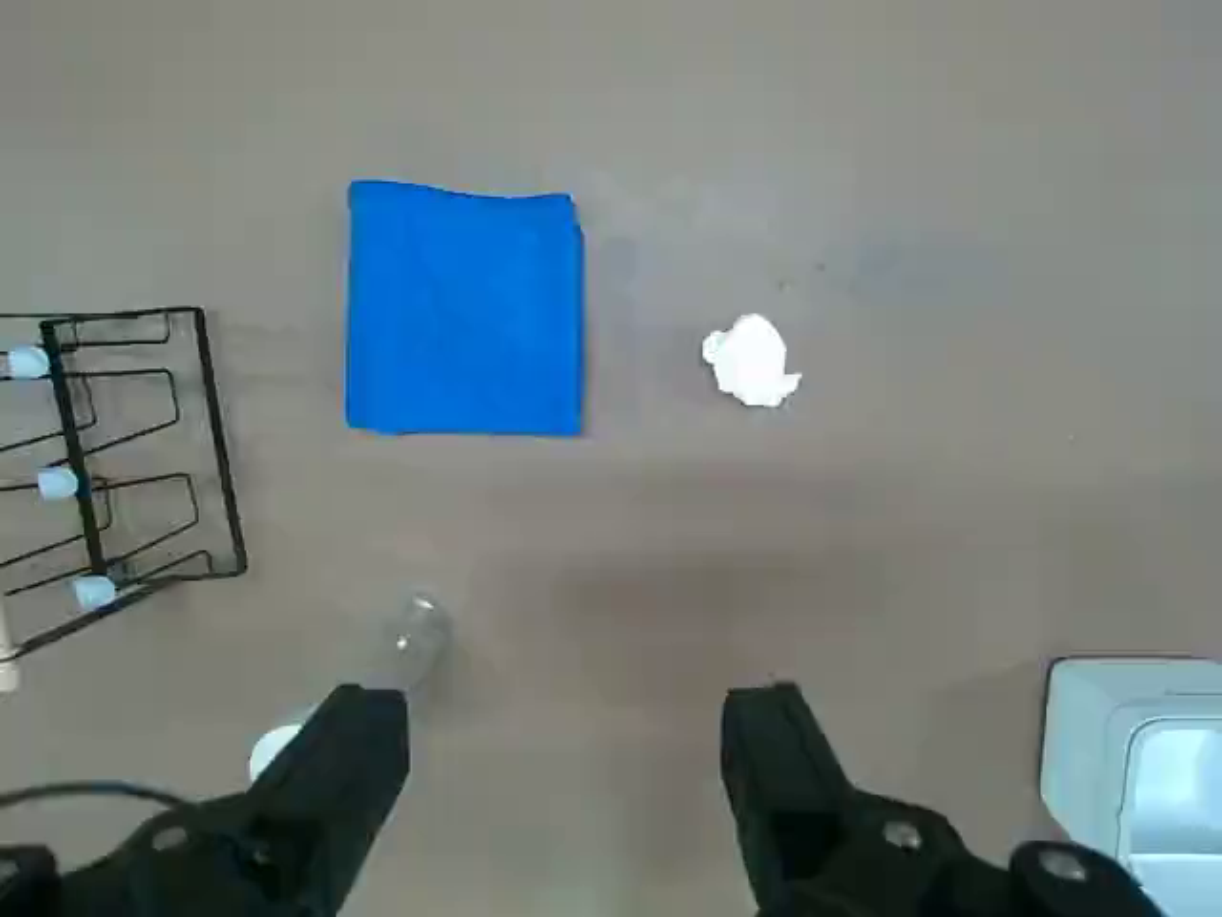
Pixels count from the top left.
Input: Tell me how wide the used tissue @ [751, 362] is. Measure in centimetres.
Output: ~6.1 cm
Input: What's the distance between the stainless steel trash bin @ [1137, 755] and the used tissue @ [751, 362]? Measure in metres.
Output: ~0.393 m
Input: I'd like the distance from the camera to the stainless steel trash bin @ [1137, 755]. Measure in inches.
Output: ~20.3 in
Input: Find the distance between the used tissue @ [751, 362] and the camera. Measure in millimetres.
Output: ~585 mm
